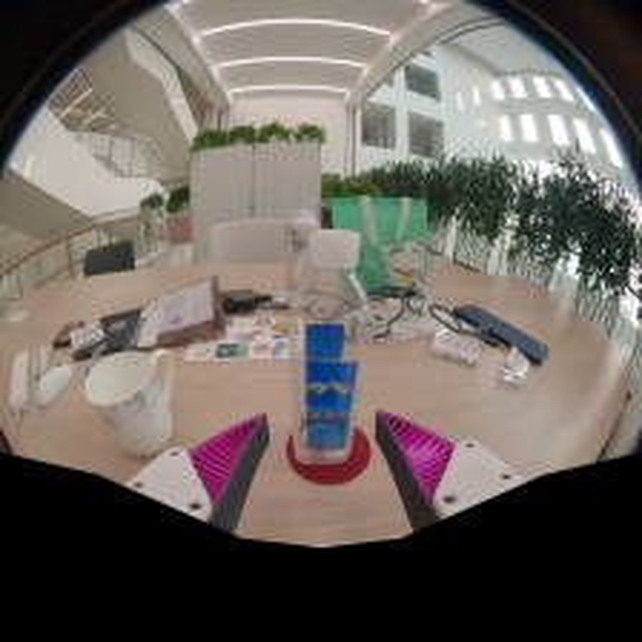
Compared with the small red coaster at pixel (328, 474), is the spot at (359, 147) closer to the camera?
No

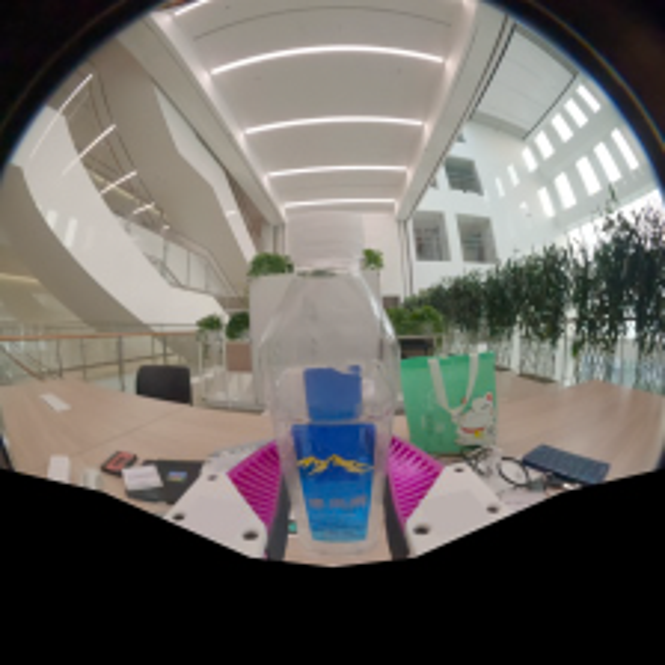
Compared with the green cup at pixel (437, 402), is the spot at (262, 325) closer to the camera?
No

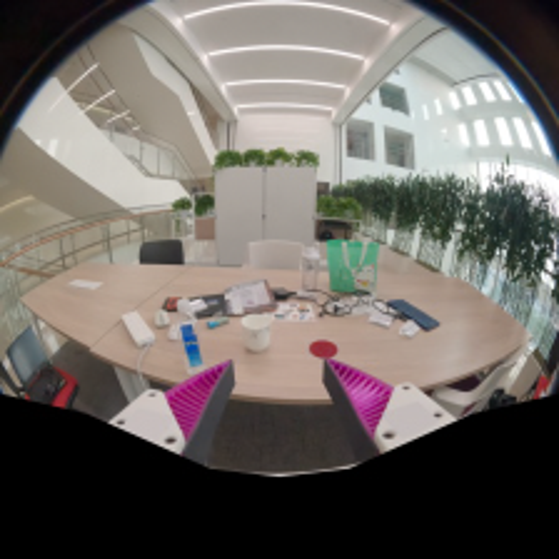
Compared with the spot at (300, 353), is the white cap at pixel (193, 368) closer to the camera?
Yes

